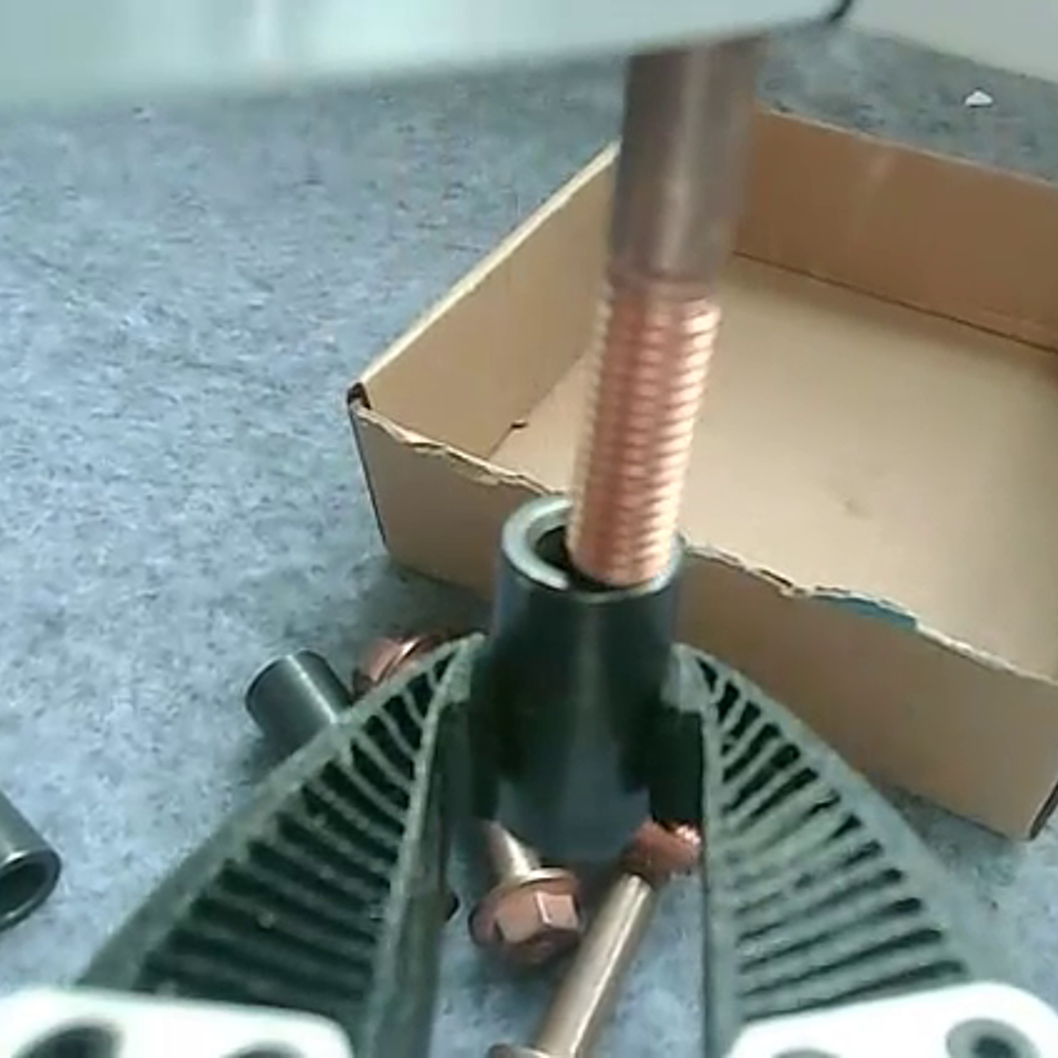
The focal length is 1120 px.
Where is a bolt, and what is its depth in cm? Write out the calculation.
Pixel: (529, 919)
Edges: (489, 891), (576, 901)
Span in the image = √((576 - 489)² + (901 - 891)²) = 88 px
Real span ≈ 1.5 cm
Distance = focal length · real span / span in the image = 1120 · 1.5 / 88 = 19.1 cm
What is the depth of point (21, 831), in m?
0.203
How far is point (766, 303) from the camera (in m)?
0.335
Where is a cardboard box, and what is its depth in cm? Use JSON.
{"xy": [964, 356], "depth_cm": 31.9}
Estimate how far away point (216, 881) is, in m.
0.085
